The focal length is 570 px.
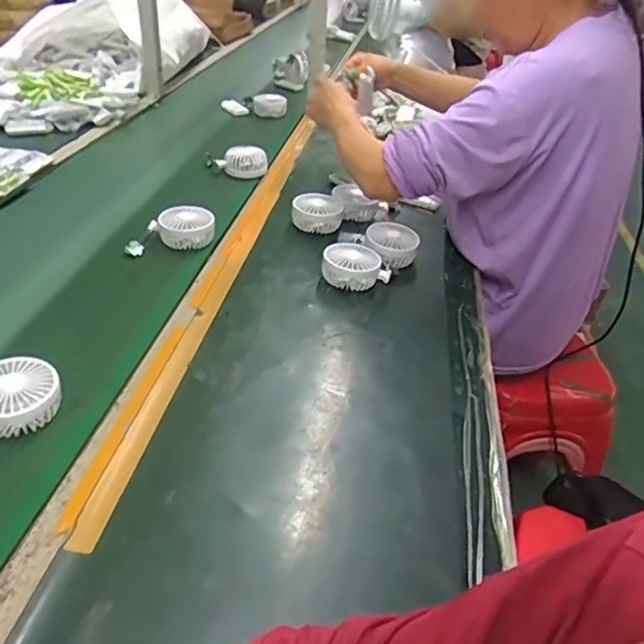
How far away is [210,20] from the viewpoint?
7.549 ft

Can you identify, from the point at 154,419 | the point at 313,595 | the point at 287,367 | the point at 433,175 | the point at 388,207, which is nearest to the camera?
the point at 313,595

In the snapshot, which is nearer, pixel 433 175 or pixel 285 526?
pixel 285 526

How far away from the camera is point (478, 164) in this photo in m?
0.794

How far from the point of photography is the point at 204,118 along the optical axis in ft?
5.001

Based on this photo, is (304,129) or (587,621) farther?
(304,129)

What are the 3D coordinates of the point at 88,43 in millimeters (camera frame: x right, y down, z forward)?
(-751, -898, 1828)

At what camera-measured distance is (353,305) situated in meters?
0.823

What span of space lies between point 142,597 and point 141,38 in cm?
153.1

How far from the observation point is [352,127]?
0.905m

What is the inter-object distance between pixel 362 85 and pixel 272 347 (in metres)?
0.655

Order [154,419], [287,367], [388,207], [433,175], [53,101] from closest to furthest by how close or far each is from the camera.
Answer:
[154,419] < [287,367] < [433,175] < [388,207] < [53,101]

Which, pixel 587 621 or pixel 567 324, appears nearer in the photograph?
pixel 587 621

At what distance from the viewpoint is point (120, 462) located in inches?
21.82

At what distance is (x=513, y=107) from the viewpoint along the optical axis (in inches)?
30.40

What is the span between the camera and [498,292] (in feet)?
3.109

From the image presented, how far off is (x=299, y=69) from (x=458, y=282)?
1202mm

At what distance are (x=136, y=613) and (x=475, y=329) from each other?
548 mm

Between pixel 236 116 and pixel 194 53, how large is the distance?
55.2 cm

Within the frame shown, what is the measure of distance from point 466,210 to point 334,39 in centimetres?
204.2

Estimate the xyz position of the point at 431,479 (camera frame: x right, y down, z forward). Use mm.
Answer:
(114, 164, 589)

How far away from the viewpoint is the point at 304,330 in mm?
757

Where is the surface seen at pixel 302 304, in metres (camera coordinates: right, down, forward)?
(-0.028, -0.025, 0.806)
